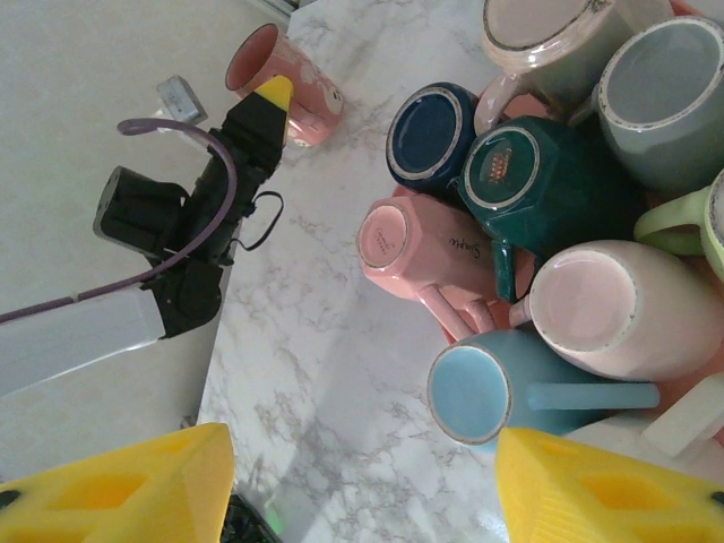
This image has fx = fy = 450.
In which horizontal direction must the light blue mug at x=499, y=379 be translated to be centred in the frame? Left
From the handle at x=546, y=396, is the gripper toward the right or left edge of the image? Left
relative to the cream mug at x=619, y=308, is the light blue mug at x=499, y=379 left or right in the picture? Left
Image-space vertical direction needed to move the cream mug at x=619, y=308 onto the handle: up or down? Down
